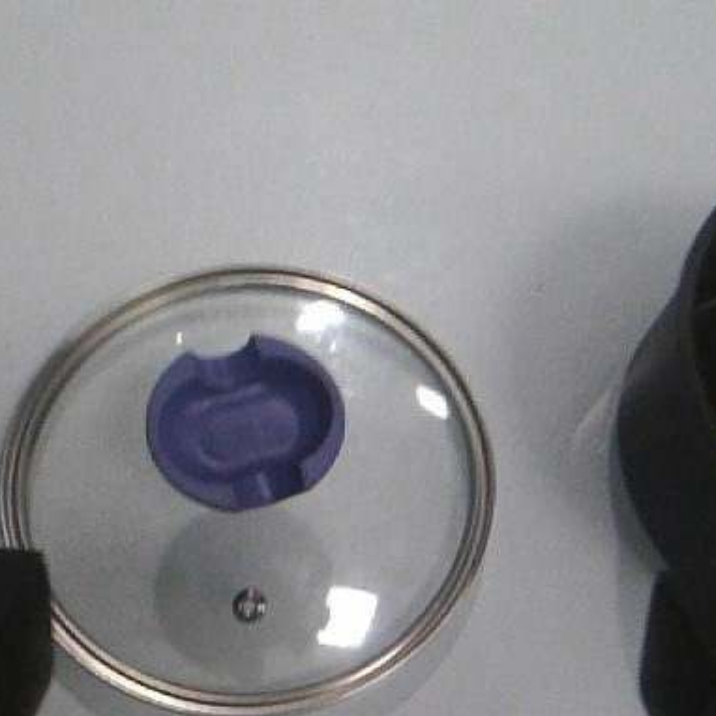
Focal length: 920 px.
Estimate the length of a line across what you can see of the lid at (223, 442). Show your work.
Actual size: about 16.7 cm
Edge pixels: (149, 293), (348, 692)
Size in pixels = sqrt((348 - 149)^2 + (692 - 293)^2) = 446 px
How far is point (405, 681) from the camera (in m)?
0.309
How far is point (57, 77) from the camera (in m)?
0.408
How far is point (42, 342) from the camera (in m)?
0.354
